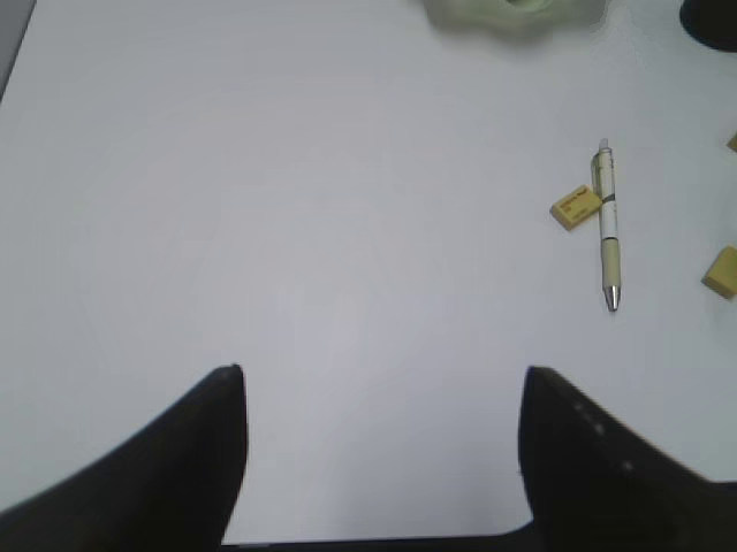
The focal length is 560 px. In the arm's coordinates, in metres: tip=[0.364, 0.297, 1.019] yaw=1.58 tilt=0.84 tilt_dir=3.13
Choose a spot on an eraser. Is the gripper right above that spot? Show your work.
Eraser: pixel (579, 204)
Where the gripper would land: (363, 499)
Offset right in the image: about 0.157 m
Offset up in the image: about 0.203 m
Image right, in the arm's axes = (cos(yaw), sin(yaw)) = (cos(1.58), sin(1.58)) = (-0.009, 1.000)
Image up, in the arm's axes = (-sin(yaw), cos(yaw)) = (-1.000, -0.009)
Move = offset right * image right + offset up * image up = 0.157 * (-0.009, 1.000) + 0.203 * (-1.000, -0.009) = (-0.204, 0.155) m
Goal = tip + move = (0.364, 0.297) + (-0.204, 0.155) = (0.160, 0.452) m
Distance to move = sqrt((-0.204)^2 + 0.155^2) = 0.256 m
Lined up (within 0.02 m)? 0.256 >= 0.02, so no
